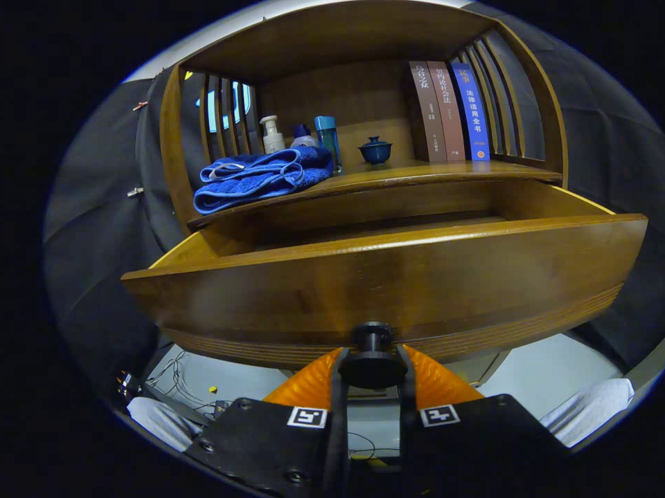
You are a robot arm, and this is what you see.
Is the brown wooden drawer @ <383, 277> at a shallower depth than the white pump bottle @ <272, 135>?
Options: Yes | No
Yes
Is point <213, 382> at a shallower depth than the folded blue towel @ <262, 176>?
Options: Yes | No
No
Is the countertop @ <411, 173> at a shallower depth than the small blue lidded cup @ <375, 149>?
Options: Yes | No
Yes
